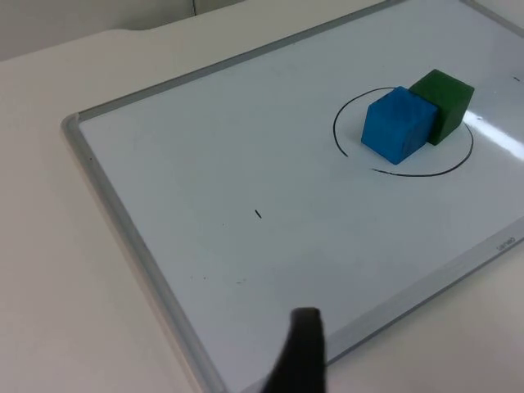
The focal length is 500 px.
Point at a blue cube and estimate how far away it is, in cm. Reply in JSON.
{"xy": [399, 119], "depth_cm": 49.0}
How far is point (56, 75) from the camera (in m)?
0.631
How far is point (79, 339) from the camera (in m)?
0.404
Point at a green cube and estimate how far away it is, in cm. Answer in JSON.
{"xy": [450, 94], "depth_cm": 51.3}
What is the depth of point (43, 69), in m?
0.640
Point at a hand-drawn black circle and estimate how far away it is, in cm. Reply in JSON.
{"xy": [457, 165], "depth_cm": 52.3}
